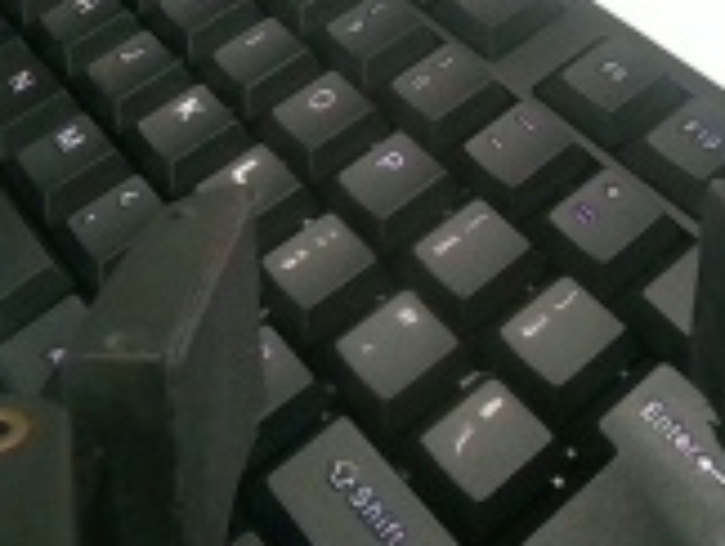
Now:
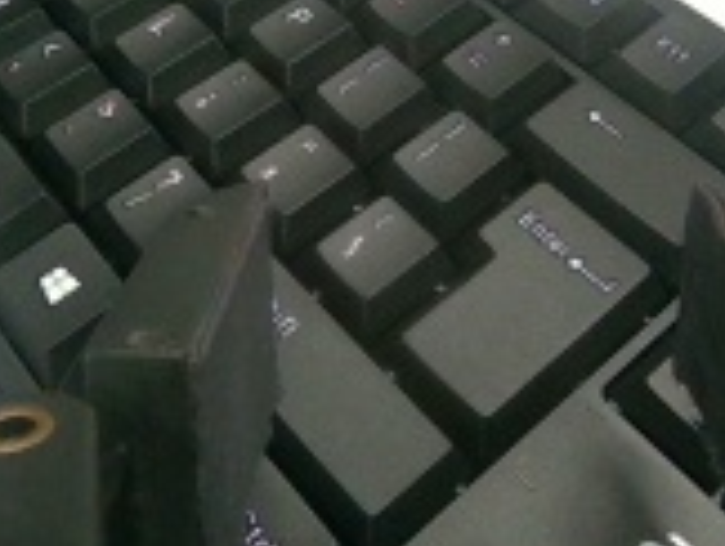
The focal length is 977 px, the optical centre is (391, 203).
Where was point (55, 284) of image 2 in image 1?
hidden
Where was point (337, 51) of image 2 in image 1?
[433, 201]
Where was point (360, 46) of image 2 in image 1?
[456, 195]
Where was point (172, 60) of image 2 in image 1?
[257, 212]
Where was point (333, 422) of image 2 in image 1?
out of view
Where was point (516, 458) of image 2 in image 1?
out of view
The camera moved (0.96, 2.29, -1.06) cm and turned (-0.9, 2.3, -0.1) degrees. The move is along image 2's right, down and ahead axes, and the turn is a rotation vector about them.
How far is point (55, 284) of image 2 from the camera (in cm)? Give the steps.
Same point in image 1: hidden, so can't triangulate
Estimated depth ≈ 14.1 cm
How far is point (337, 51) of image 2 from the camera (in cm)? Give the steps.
Same point in image 1: (433, 201)
Lens distortion: small
With the camera's turn undone = (433, 201) rotated by (0.9, -2.3, 0.1) degrees = (394, 186)
Parallax in y = 186 − 51 = 135 px
Pixels from centre = 186 − 203 = -17 px
Depth = (focal length × move down − pixels from centre × move ahead) ÷ parallax = (977 × 2.29 − (-17) × (-1.06)) ÷ 135 = (2237.33 − 18.02) ÷ 135 = 2219.31 ÷ 135 = 16.4 cm
